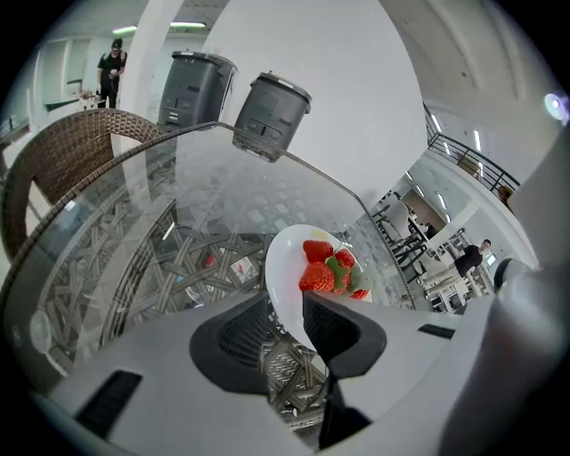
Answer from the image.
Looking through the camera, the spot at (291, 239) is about 17.3 centimetres away.
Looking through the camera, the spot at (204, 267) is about 10.2 centimetres away.
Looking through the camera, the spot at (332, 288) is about 13.1 centimetres away.
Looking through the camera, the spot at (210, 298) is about 8.8 centimetres away.
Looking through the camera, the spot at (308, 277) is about 13.5 centimetres away.
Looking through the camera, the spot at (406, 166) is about 205.8 centimetres away.
